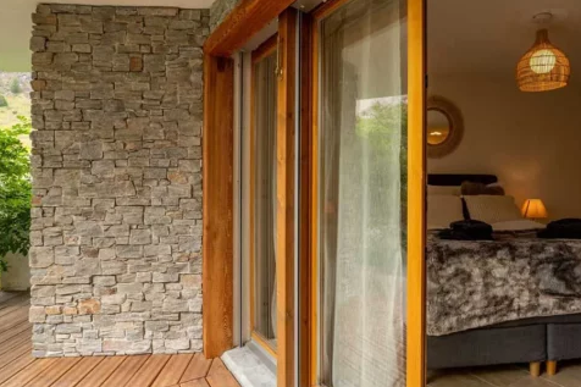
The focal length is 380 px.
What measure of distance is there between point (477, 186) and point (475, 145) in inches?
22.3

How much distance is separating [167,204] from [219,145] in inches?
22.7

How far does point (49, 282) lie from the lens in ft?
10.1

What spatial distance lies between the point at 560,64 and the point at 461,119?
2.11m

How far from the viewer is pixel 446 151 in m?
4.66

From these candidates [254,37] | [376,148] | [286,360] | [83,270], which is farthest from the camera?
[83,270]

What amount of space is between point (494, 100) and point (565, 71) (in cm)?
214

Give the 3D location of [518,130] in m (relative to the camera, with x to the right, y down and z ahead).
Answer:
(3.07, -0.86, 4.68)

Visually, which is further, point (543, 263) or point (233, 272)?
point (233, 272)

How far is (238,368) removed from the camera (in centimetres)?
266

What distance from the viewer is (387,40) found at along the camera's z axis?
155cm

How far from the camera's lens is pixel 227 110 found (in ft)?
9.63

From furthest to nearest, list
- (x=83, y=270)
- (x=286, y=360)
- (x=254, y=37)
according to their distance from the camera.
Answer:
(x=83, y=270), (x=254, y=37), (x=286, y=360)

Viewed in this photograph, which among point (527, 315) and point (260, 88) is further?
point (260, 88)

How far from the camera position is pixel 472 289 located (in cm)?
226

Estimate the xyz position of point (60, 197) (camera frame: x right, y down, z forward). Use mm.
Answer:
(-1615, 13, 3048)

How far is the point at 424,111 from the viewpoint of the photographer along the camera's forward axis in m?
1.33

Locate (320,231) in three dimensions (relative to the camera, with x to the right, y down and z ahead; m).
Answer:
(0.18, 0.20, 2.05)

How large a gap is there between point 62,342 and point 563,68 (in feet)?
14.0

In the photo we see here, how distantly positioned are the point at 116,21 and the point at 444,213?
338 cm

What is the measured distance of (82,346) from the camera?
3124 mm

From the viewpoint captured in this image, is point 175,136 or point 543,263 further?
point 175,136

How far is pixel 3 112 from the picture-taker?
40.6ft
